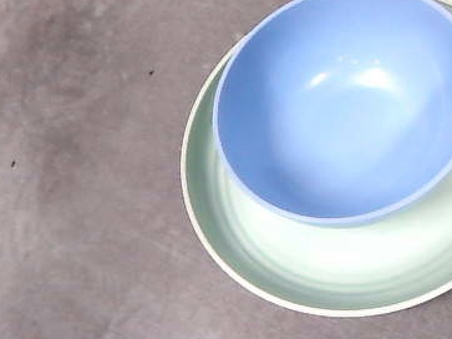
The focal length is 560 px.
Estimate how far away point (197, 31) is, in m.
0.405
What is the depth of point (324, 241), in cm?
32.6
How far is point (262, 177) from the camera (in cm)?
31.8
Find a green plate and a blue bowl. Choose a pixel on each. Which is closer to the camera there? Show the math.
Green plate: at (385, 266), depth: about 31.0 cm
Blue bowl: at (346, 107), depth: about 35.2 cm
Comparison: 31.0 < 35.2
Answer: green plate
